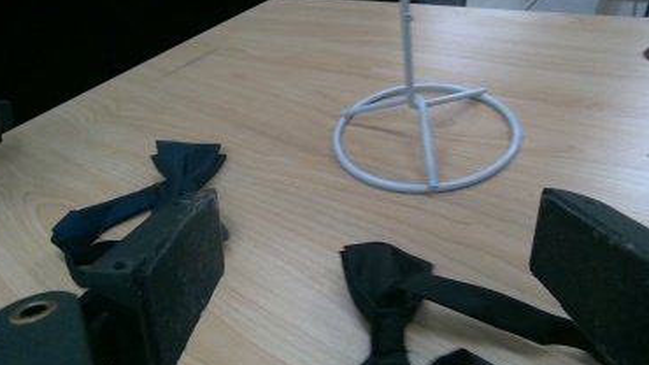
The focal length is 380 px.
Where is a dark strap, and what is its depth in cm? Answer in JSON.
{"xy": [188, 162], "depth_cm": 28.3}
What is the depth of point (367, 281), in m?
0.179
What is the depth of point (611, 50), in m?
0.343
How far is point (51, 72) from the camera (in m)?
0.775
